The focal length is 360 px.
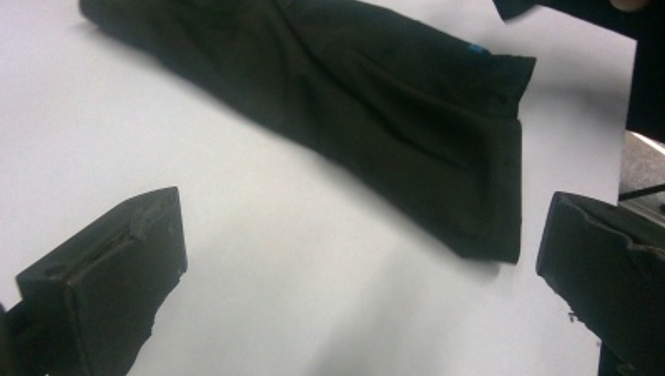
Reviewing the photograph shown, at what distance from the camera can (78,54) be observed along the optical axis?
270 millimetres

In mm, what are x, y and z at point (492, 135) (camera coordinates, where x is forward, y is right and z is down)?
(237, 105, -34)

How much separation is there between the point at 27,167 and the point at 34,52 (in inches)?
4.82

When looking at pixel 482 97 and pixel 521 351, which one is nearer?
pixel 521 351

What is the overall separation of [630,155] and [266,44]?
1479 millimetres

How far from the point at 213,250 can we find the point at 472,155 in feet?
0.541

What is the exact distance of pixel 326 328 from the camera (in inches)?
6.46

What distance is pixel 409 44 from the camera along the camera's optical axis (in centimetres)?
32.4

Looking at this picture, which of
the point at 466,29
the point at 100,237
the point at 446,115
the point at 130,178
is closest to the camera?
the point at 100,237

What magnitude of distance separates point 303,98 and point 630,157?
147.9cm

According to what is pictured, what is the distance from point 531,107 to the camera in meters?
0.299

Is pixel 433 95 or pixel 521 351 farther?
pixel 433 95

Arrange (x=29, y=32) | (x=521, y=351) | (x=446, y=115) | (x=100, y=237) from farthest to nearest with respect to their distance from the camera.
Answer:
(x=29, y=32) > (x=446, y=115) > (x=521, y=351) > (x=100, y=237)

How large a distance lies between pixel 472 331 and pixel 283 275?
95 mm

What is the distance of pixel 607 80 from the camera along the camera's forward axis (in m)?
0.344

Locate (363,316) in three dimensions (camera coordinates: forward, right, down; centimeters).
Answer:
(17.0, 1.4, 6.1)

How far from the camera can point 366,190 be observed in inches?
8.62

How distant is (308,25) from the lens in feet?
1.065

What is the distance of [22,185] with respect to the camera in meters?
0.190

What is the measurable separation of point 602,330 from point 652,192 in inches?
48.79

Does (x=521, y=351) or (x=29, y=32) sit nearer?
(x=521, y=351)

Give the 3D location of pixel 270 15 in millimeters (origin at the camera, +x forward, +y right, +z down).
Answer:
(325, -56, -156)

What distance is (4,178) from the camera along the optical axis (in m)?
0.191
